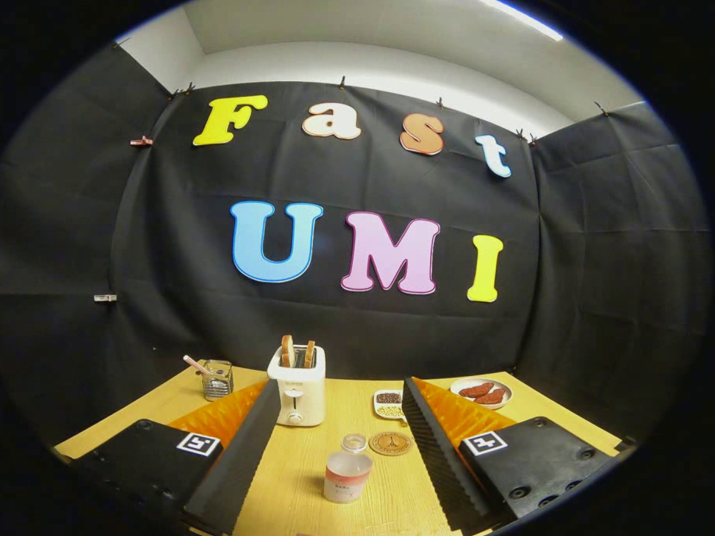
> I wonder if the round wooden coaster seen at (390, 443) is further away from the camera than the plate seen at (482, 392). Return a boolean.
False
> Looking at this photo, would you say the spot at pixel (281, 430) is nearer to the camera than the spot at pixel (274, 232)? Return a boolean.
True
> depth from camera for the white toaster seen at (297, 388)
The camera is 429 mm from the white toaster seen at (297, 388).
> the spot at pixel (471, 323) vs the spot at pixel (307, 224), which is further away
The spot at pixel (471, 323) is the farther one.
